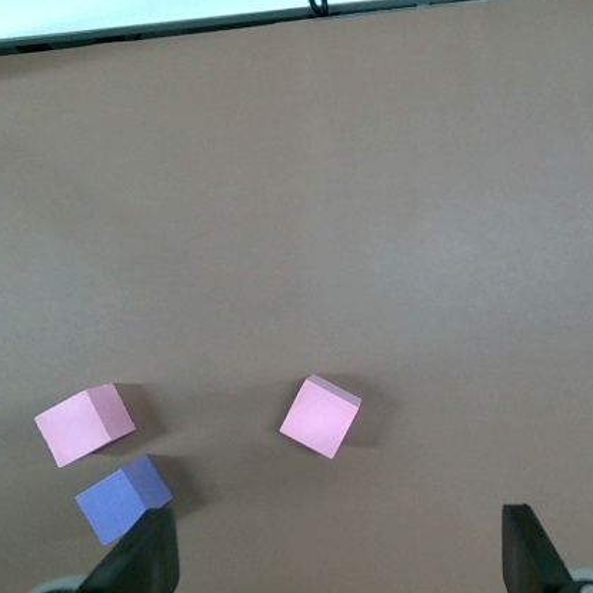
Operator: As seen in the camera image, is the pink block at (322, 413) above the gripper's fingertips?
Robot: yes
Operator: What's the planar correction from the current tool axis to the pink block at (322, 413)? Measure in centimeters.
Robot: left 4.2; down 8.9
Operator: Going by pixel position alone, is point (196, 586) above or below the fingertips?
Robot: below
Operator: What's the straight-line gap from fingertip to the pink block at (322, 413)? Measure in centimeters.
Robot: 40.3
